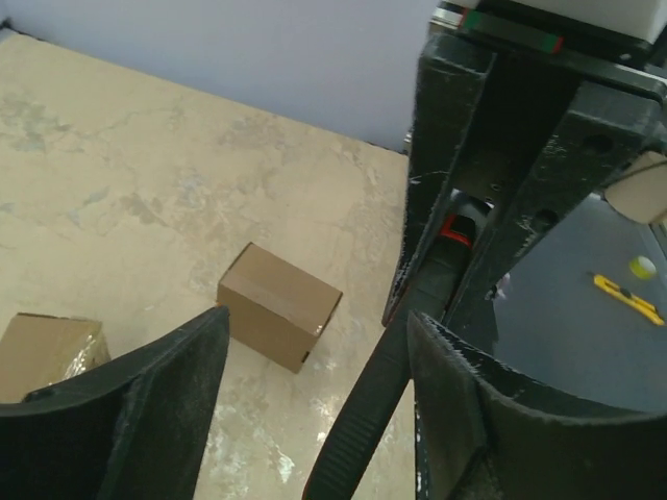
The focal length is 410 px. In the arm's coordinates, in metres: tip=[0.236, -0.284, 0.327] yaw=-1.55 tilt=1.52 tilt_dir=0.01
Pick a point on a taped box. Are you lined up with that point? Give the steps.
Taped box: at (281, 307)
Going straight down, the gripper lands at: (251, 477)
Error right in the image ≈ 0.005 m
Error up in the image ≈ 0.128 m
Image right, in the arm's axes = (cos(yaw), sin(yaw)) = (cos(-1.55), sin(-1.55)) = (0.021, -1.000)
Image up, in the arm's axes = (-sin(yaw), cos(yaw)) = (1.000, 0.021)
Move = error right × image right + error up × image up = 0.005 × (0.021, -1.000) + 0.128 × (1.000, 0.021) = (0.128, -0.002) m
Target = tip + move = (0.236, -0.284) + (0.128, -0.002) = (0.364, -0.286) m
Length of the move = √(0.128² + (-0.002)²) = 0.128 m
Lined up (within 0.02 m)? 0.128 ≥ 0.02, so no
